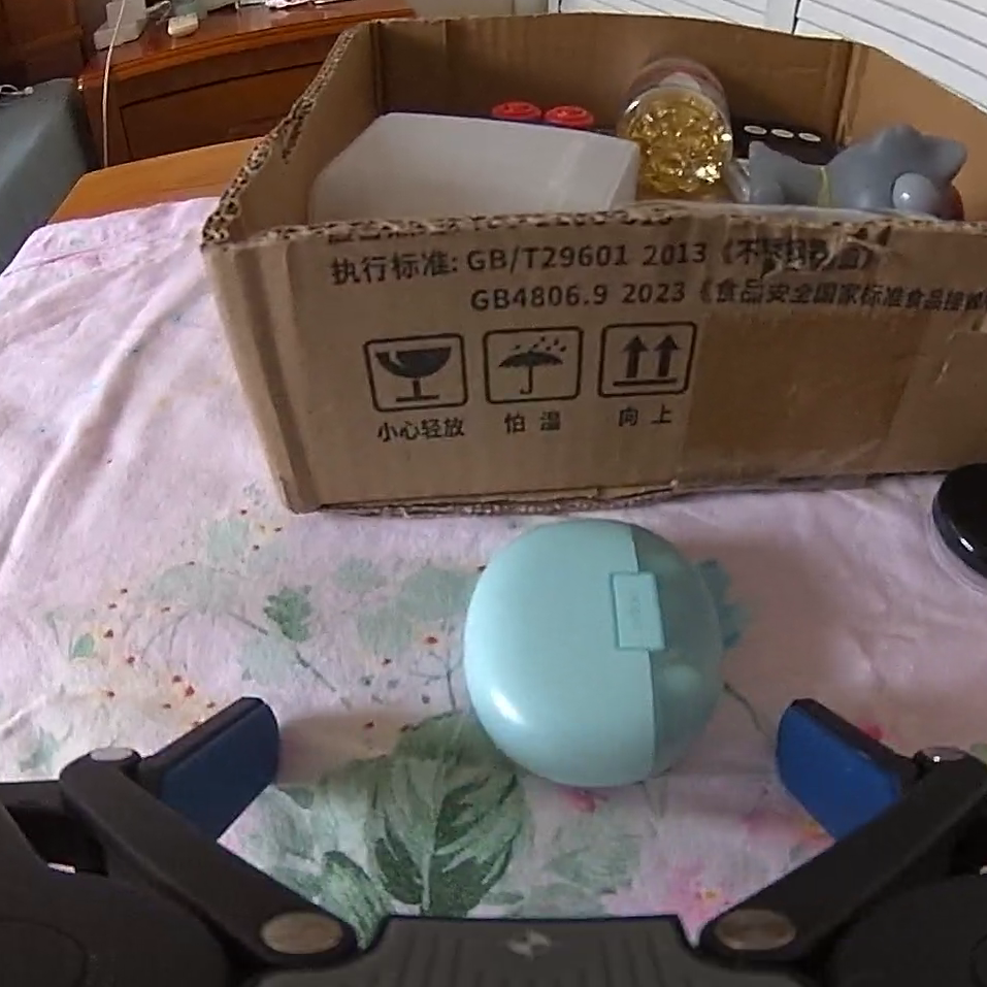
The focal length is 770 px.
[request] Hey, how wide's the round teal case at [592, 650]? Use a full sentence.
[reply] Measured across, the round teal case at [592, 650] comes to 5.0 cm.
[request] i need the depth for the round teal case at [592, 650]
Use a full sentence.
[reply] The camera is separated from the round teal case at [592, 650] by 13.9 cm.
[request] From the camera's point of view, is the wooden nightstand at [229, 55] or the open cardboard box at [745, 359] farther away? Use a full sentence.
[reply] Of the open cardboard box at [745, 359] and the wooden nightstand at [229, 55], the one farther from the camera is the wooden nightstand.
